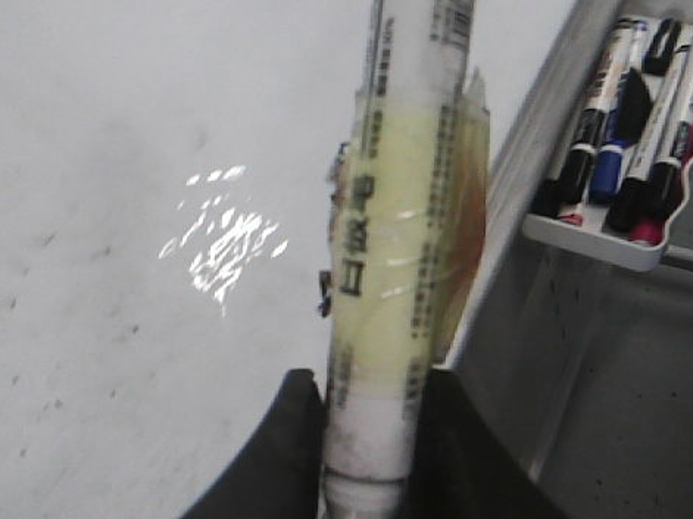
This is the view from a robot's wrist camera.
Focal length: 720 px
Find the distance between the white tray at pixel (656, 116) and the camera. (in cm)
45.1 centimetres
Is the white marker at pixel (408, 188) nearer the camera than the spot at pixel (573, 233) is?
yes
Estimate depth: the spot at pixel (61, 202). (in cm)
20.7 centimetres
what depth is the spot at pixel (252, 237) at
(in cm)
22.9 centimetres
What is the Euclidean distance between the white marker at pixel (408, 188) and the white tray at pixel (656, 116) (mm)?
396 millimetres
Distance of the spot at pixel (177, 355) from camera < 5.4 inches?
no
